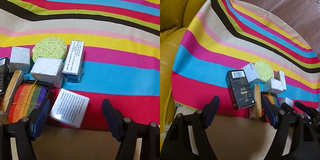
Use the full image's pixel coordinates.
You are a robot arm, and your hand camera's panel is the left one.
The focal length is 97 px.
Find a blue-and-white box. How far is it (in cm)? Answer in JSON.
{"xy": [74, 60], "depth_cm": 15.3}
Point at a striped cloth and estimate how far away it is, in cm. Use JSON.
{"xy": [109, 31], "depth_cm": 23.9}
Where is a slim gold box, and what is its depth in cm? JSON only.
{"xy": [12, 90], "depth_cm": 13.0}
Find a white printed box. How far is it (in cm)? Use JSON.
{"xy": [70, 107], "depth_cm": 11.0}
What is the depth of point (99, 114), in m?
0.143
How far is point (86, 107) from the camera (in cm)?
11.1
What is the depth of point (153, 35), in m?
0.244
